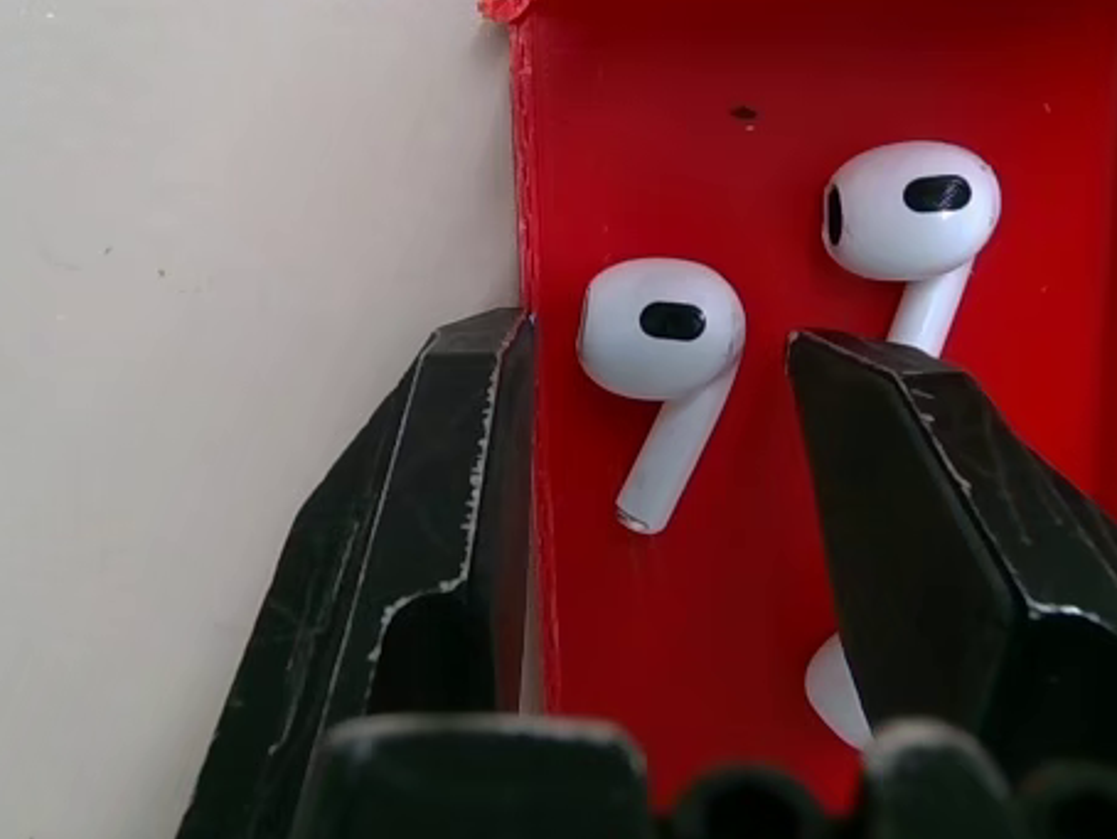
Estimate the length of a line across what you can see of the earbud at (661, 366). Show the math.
Physical size: about 3.0 cm
Opposite edges: (661, 259), (661, 527)
Size in the image = 527 - 259 = 268 px
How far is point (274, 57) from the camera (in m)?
0.101
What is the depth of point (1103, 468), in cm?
11.7
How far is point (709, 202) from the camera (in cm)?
10.8
